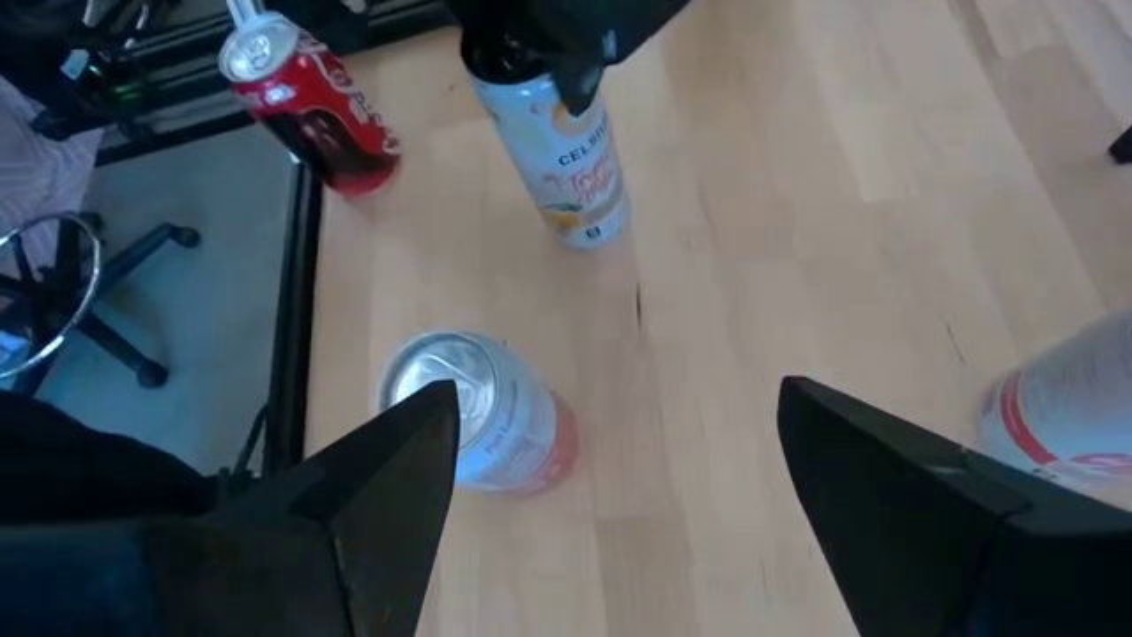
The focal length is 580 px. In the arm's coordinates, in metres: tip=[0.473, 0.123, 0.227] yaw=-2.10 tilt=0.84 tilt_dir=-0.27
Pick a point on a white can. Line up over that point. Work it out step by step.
White can: pixel (1058, 404)
Where the gripper would land: (699, 529)
Error right in the image ≈ 0.146 m
Error up in the image ≈ 0.036 m
Image right, in the arm's axes = (cos(yaw), sin(yaw)) = (cos(-2.10), sin(-2.10)) = (-0.505, -0.863)
Image up, in the arm's axes = (-sin(yaw), cos(yaw)) = (0.863, -0.505)
Move = error right * image right + error up * image up = 0.146 * (-0.505, -0.863) + 0.036 * (0.863, -0.505) = (-0.043, -0.144) m
Goal = tip + move = (0.473, 0.123) + (-0.043, -0.144) = (0.430, -0.021) m
Distance to move = sqrt((-0.043)^2 + (-0.144)^2) = 0.150 m
Lined up before moving (within 0.02 m)? 0.150 >= 0.02, so no
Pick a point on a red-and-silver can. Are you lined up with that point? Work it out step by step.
Red-and-silver can: pixel (296, 91)
Where the gripper would land: (699, 529)
Error right in the image ≈ -0.207 m
Error up in the image ≈ 0.243 m
Image right, in the arm's axes = (cos(yaw), sin(yaw)) = (cos(-2.10), sin(-2.10)) = (-0.505, -0.863)
Image up, in the arm's axes = (-sin(yaw), cos(yaw)) = (0.863, -0.505)
Move = error right * image right + error up * image up = -0.207 * (-0.505, -0.863) + 0.243 * (0.863, -0.505) = (0.314, 0.056) m
Goal = tip + move = (0.473, 0.123) + (0.314, 0.056) = (0.787, 0.179) m
Distance to move = sqrt(0.314^2 + 0.056^2) = 0.319 m
Lined up (within 0.02 m)? 0.319 >= 0.02, so no
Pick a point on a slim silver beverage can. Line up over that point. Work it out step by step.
Slim silver beverage can: pixel (559, 144)
Where the gripper would land: (699, 529)
Error right in the image ≈ -0.043 m
Error up in the image ≈ 0.169 m
Image right, in the arm's axes = (cos(yaw), sin(yaw)) = (cos(-2.10), sin(-2.10)) = (-0.505, -0.863)
Image up, in the arm's axes = (-sin(yaw), cos(yaw)) = (0.863, -0.505)
Move = error right * image right + error up * image up = -0.043 * (-0.505, -0.863) + 0.169 * (0.863, -0.505) = (0.168, -0.048) m
Goal = tip + move = (0.473, 0.123) + (0.168, -0.048) = (0.641, 0.075) m
Distance to move = sqrt(0.168^2 + (-0.048)^2) = 0.175 m
Lined up before moving (within 0.02 m)? 0.175 >= 0.02, so no
